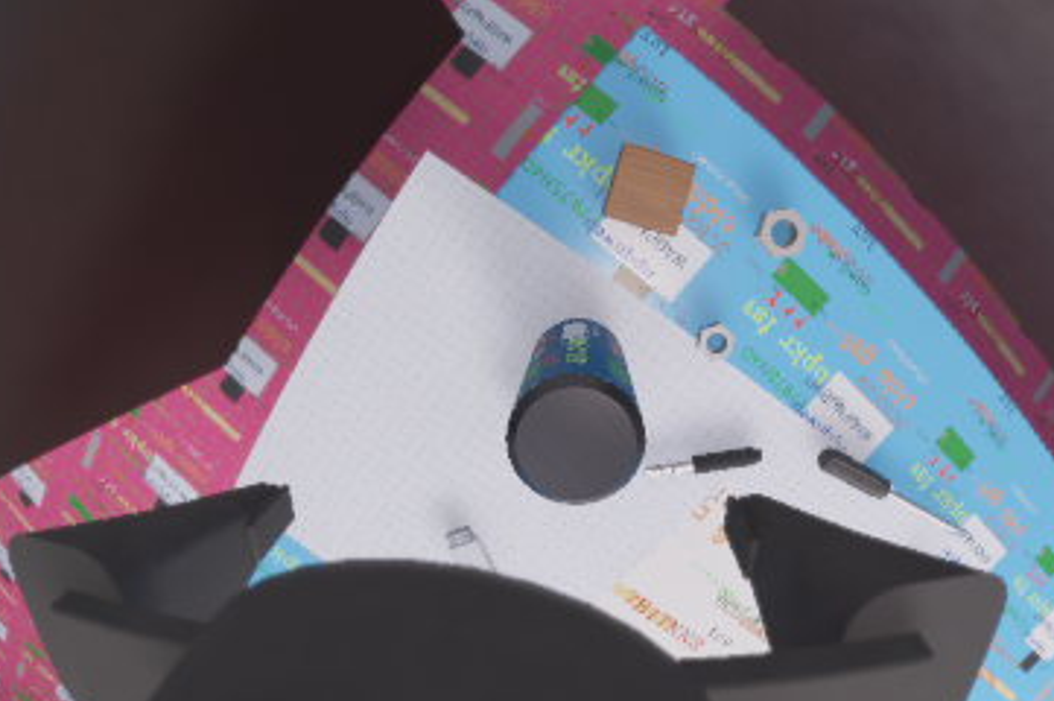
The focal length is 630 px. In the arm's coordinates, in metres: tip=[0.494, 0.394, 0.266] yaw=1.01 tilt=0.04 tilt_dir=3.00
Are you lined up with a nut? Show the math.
Nut: at (722, 351)
Going straight down, the gripper lands at: (553, 320)
Error right in the picture ≈ 0.096 m
Error up in the picture ≈ -0.015 m
Picture right, in the arm's axes = (cos(yaw), sin(yaw)) = (cos(1.01), sin(1.01)) = (0.532, 0.847)
Picture up, in the arm's axes = (-sin(yaw), cos(yaw)) = (-0.847, 0.532)
Move = error right × picture right + error up × picture up = 0.096 × (0.532, 0.847) + (-0.015) × (-0.847, 0.532) = (0.064, 0.073) m
Goal = tip + move = (0.494, 0.394) + (0.064, 0.073) = (0.558, 0.467) m
Distance to move = √(0.064² + 0.073²) = 0.097 m
Lined up (within 0.02 m)? 0.097 ≥ 0.02, so no
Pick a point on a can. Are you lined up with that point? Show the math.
Can: at (576, 416)
Going straight down, the gripper lands at: (553, 320)
Error right in the picture ≈ 0.014 m
Error up in the picture ≈ -0.013 m
Picture right, in the arm's axes = (cos(yaw), sin(yaw)) = (cos(1.01), sin(1.01)) = (0.532, 0.847)
Picture up, in the arm's axes = (-sin(yaw), cos(yaw)) = (-0.847, 0.532)
Move = error right × picture right + error up × picture up = 0.014 × (0.532, 0.847) + (-0.013) × (-0.847, 0.532) = (0.018, 0.005) m
Goal = tip + move = (0.494, 0.394) + (0.018, 0.005) = (0.512, 0.399) m
Distance to move = √(0.018² + 0.005²) = 0.019 m
Lined up (within 0.02 m)? 0.019 < 0.02, so yes
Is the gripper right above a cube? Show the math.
Cube: at (649, 191)
Going straight down, the gripper lands at: (553, 320)
Error right in the picture ≈ 0.049 m
Error up in the picture ≈ 0.071 m
Picture right, in the arm's axes = (cos(yaw), sin(yaw)) = (cos(1.01), sin(1.01)) = (0.532, 0.847)
Picture up, in the arm's axes = (-sin(yaw), cos(yaw)) = (-0.847, 0.532)
Move = error right × picture right + error up × picture up = 0.049 × (0.532, 0.847) + 0.071 × (-0.847, 0.532) = (-0.034, 0.079) m
Goal = tip + move = (0.494, 0.394) + (-0.034, 0.079) = (0.460, 0.473) m
Distance to move = √((-0.034)² + 0.079²) = 0.086 m
Lined up (within 0.02 m)? 0.086 ≥ 0.02, so no
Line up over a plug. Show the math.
Plug: at (710, 462)
Going straight down, the gripper lands at: (553, 320)
Error right in the picture ≈ 0.093 m
Error up in the picture ≈ -0.082 m
Picture right, in the arm's axes = (cos(yaw), sin(yaw)) = (cos(1.01), sin(1.01)) = (0.532, 0.847)
Picture up, in the arm's axes = (-sin(yaw), cos(yaw)) = (-0.847, 0.532)
Move = error right × picture right + error up × picture up = 0.093 × (0.532, 0.847) + (-0.082) × (-0.847, 0.532) = (0.119, 0.035) m
Goal = tip + move = (0.494, 0.394) + (0.119, 0.035) = (0.613, 0.429) m
Distance to move = √(0.119² + 0.035²) = 0.124 m
Lined up before the move (within 0.02 m)? 0.124 ≥ 0.02, so no
